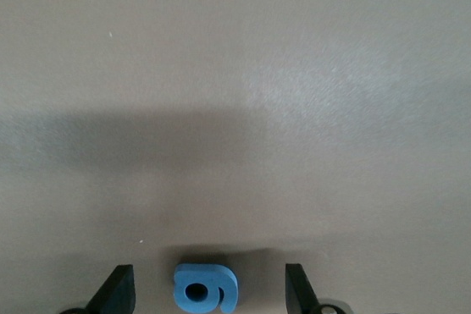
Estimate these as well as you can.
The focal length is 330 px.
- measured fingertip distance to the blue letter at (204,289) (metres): 0.008
